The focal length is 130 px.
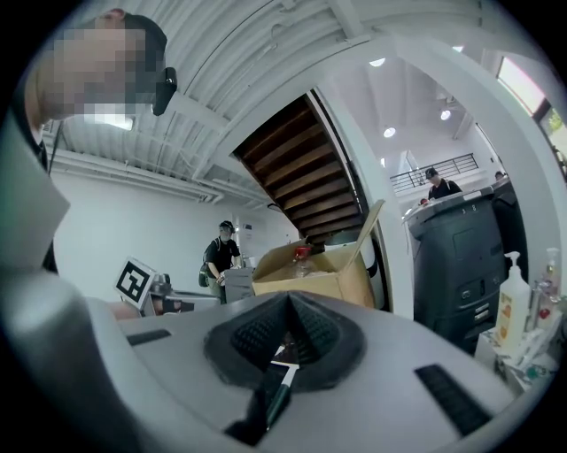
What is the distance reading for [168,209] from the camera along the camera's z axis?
1.954m

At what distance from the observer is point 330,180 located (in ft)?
6.301

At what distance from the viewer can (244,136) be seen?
55.82 inches

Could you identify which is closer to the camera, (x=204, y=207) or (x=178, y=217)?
(x=178, y=217)

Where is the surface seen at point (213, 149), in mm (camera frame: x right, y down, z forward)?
(-989, -992, 1491)

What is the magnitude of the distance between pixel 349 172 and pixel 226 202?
2640 mm

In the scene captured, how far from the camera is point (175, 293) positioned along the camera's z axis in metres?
0.196

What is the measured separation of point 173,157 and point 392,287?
9.806 feet

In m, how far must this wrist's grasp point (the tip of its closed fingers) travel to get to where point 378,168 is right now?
0.765

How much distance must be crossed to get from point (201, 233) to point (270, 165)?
1.834 m

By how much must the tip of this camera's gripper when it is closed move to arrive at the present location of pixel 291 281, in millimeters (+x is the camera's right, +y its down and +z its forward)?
(20, 183, 418)

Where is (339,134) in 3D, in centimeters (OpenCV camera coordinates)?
(76.6, -133.2, 167.9)

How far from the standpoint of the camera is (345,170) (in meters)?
1.615

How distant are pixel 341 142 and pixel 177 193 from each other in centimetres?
295.5

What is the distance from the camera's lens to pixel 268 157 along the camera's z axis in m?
1.797

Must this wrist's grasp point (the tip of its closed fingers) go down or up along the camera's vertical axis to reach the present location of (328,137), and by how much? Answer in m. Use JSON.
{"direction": "up", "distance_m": 1.099}

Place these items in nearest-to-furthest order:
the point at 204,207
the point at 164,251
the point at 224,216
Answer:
the point at 164,251 → the point at 204,207 → the point at 224,216

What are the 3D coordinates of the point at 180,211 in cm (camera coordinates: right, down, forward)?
(-204.0, -26.3, 212.0)

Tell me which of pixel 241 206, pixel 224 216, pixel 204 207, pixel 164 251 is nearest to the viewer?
pixel 164 251

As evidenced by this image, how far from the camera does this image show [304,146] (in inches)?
62.42

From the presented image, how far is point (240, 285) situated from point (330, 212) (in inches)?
74.85

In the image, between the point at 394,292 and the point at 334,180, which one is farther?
the point at 334,180

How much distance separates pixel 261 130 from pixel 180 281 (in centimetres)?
268.4

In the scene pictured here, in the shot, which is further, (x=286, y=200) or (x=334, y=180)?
(x=286, y=200)

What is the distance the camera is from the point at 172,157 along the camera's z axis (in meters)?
1.650

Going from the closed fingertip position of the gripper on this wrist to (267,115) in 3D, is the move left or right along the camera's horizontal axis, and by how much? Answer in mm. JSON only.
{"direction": "left", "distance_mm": 209}

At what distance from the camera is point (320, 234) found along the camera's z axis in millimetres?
2723
